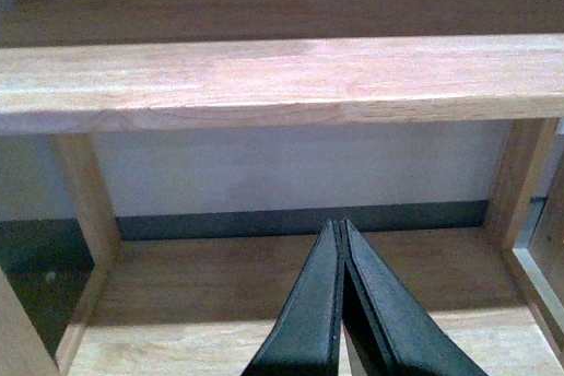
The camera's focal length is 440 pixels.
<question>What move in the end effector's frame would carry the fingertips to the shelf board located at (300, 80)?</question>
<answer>left by 0.9 cm, down by 4.5 cm and forward by 20.1 cm</answer>
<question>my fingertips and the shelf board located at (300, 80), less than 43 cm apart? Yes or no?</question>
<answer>yes</answer>
